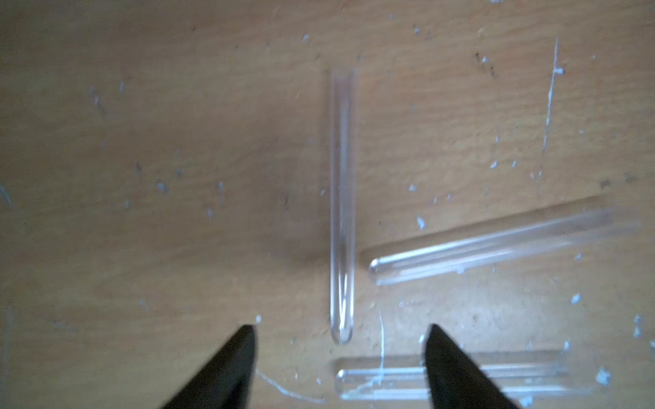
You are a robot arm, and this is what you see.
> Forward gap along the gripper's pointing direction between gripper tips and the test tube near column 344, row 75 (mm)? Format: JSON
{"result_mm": 92}
